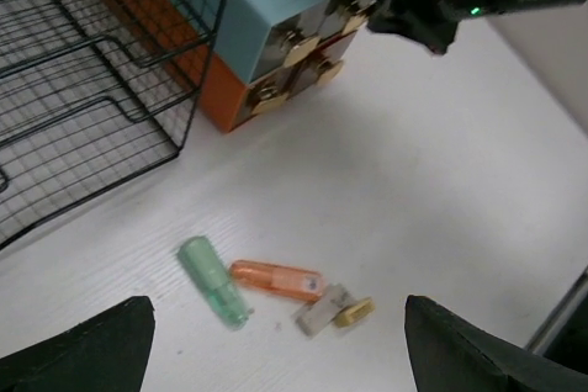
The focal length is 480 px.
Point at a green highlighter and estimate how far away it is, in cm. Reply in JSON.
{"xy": [199, 259], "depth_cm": 40.9}
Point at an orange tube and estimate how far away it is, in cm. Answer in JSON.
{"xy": [292, 282], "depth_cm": 43.0}
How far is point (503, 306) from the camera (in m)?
0.52
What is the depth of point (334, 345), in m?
0.44
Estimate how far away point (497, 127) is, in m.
0.63
